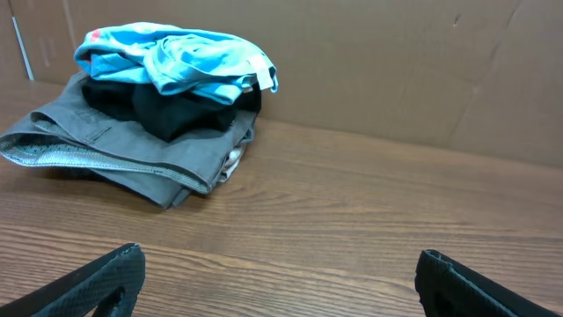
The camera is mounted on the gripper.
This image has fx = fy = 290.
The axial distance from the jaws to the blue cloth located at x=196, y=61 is 282 mm.
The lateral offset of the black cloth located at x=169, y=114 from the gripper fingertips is 129 mm left.
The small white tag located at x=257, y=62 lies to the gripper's left.
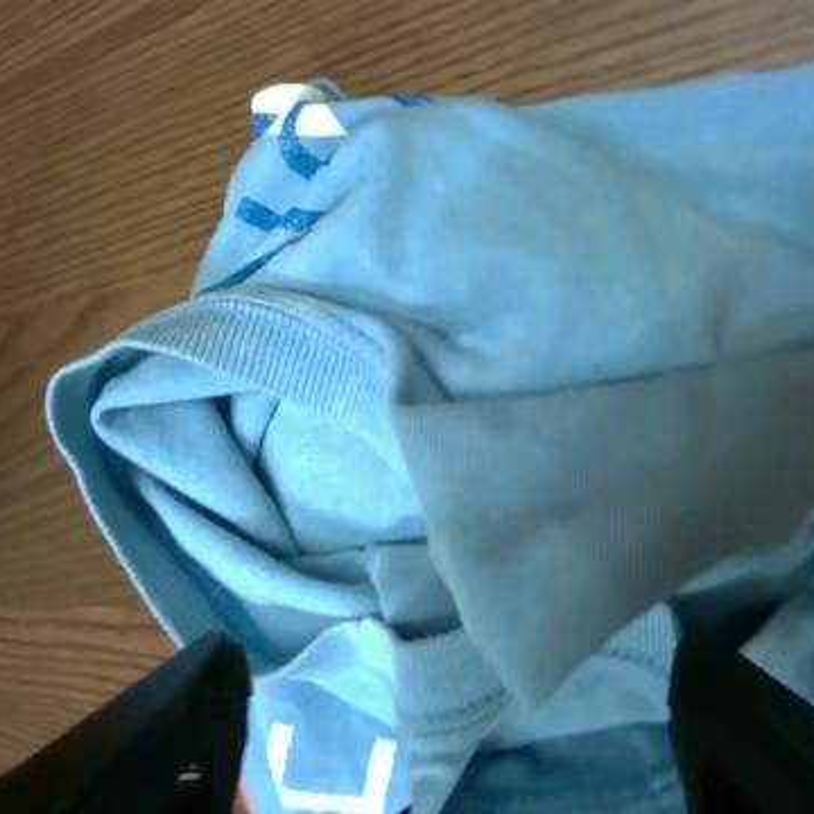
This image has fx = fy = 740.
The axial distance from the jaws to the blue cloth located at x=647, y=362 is 60 mm.
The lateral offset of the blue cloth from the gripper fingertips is 36 mm right.
